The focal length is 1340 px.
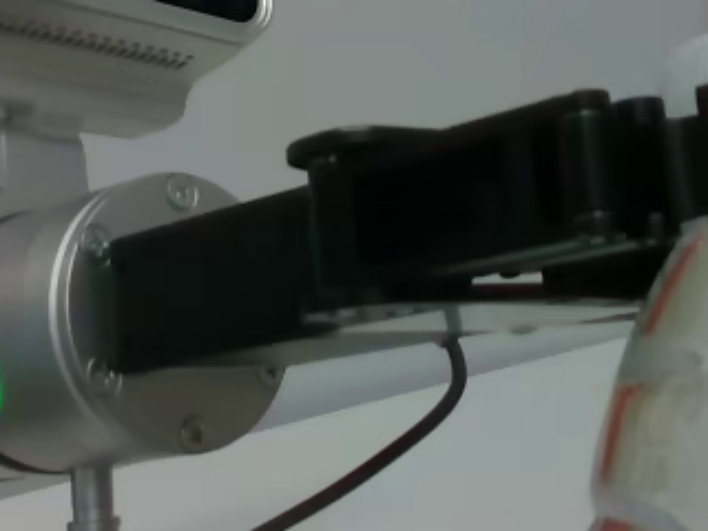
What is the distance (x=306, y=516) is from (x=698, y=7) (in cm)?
37.5

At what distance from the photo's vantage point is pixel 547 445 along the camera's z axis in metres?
0.71

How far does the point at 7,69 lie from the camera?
257mm

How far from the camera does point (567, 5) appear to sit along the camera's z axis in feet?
2.51

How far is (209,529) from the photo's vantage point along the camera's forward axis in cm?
67.7

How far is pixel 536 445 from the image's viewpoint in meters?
0.71

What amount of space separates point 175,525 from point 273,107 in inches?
8.95

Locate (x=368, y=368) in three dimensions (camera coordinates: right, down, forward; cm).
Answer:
(0.9, 6.1, 80.0)

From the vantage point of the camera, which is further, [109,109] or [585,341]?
[585,341]

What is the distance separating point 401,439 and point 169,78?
48.5 centimetres

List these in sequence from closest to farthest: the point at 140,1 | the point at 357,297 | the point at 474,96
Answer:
the point at 357,297 < the point at 140,1 < the point at 474,96

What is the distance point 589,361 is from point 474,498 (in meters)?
0.18

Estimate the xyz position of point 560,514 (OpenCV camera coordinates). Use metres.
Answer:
(0.098, 0.118, 0.636)

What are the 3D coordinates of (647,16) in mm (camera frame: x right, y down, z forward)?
(173, -147, 777)

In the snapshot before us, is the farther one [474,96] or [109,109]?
[474,96]

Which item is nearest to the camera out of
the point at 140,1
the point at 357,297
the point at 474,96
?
the point at 357,297

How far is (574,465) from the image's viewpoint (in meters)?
0.68

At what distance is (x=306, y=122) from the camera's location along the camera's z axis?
749 mm

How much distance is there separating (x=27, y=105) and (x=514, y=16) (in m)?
0.53

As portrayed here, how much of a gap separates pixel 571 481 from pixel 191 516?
0.19 m

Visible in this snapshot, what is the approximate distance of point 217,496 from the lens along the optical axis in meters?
0.71

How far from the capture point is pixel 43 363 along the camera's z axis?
8.83 inches
